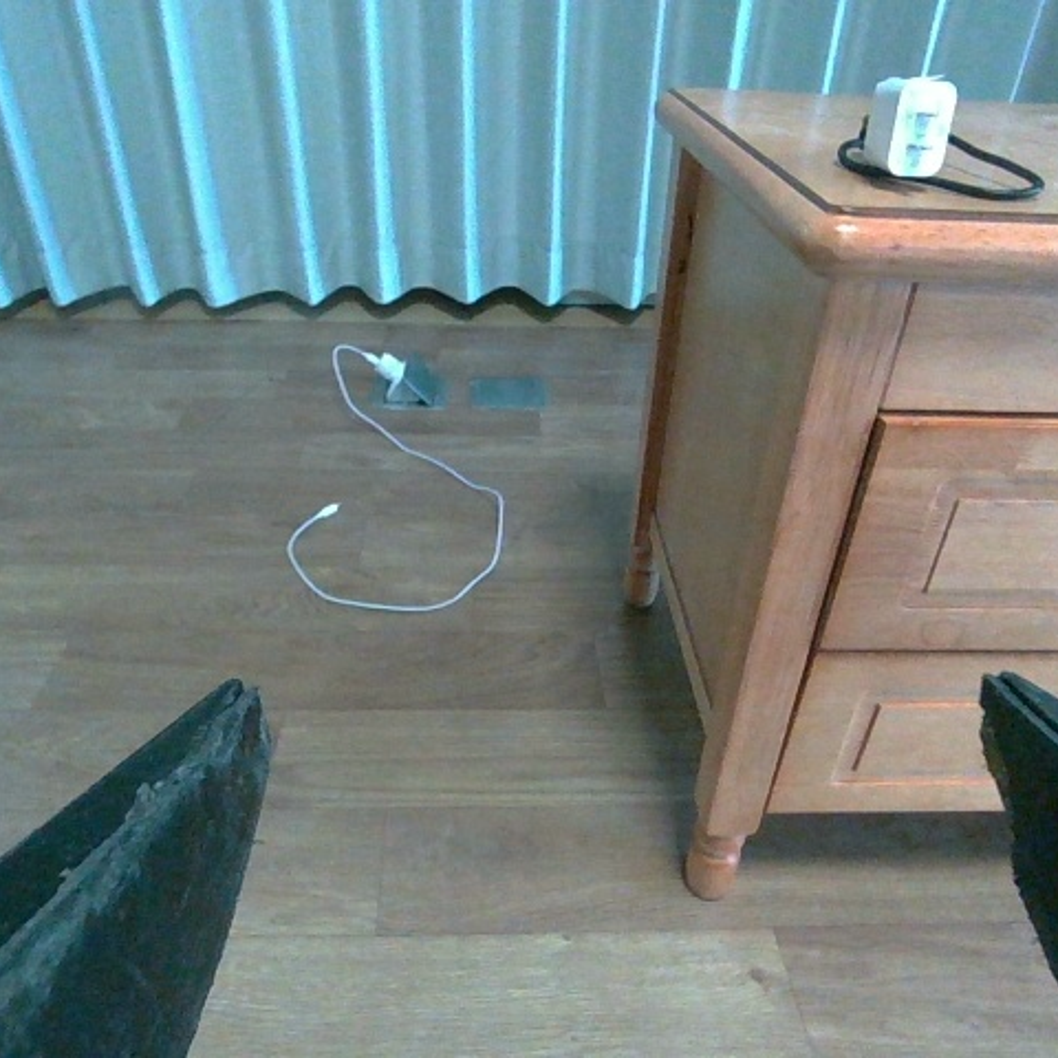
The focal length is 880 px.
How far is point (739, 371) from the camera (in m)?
0.542
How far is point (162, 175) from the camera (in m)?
1.581
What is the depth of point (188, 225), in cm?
162.7
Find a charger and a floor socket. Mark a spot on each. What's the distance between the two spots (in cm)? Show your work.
Charger: pixel (911, 126), depth ≈ 38.1 cm
Floor socket: pixel (508, 391), depth ≈ 147.4 cm
Offset across the image ≈ 20.8 cm
Depth offset = 147.4 − 38.1 = 109.3 cm
Total distance = √(offset across the image² + depth offset²) = √(20.8² + 109.3²) = 111.3 cm
